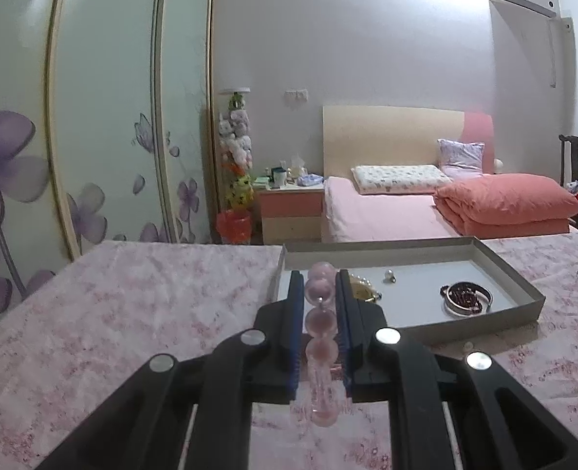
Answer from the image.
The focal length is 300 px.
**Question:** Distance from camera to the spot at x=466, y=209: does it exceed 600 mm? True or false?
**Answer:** True

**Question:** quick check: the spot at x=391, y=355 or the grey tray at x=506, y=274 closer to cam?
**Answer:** The spot at x=391, y=355

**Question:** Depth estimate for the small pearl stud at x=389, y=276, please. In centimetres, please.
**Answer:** 40.4 cm

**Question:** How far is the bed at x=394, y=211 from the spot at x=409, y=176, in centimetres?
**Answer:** 47.5 cm

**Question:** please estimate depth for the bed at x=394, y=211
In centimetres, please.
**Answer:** 155.8 cm

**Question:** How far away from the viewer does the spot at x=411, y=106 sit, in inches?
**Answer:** 81.0 in

